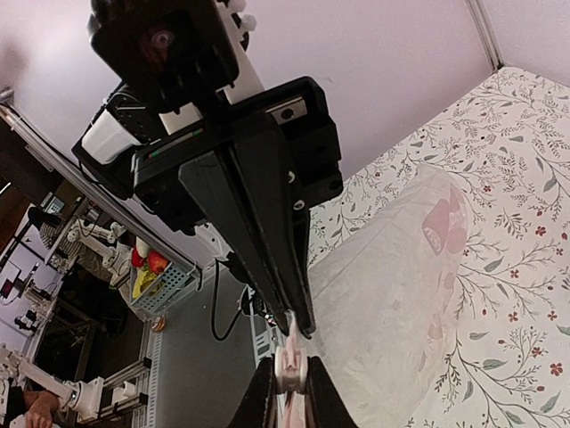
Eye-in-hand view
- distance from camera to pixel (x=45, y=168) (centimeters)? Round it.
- Measured from the camera, pixel (x=45, y=168) is 65 centimetres away.
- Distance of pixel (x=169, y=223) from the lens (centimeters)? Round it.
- Pixel (x=169, y=223) appears at a camera distance of 16 centimetres.
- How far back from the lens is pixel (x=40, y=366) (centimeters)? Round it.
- In this image, the depth of pixel (x=40, y=366) is roughly 211 centimetres.
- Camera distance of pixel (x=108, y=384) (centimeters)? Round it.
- The z-distance from the camera to pixel (x=108, y=384) is 76 centimetres.
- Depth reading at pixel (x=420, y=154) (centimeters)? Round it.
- The depth of pixel (x=420, y=154) is 59 centimetres.
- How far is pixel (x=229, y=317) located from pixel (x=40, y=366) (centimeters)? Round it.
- The distance separating pixel (x=229, y=317) and pixel (x=40, y=366) is roughly 310 centimetres.
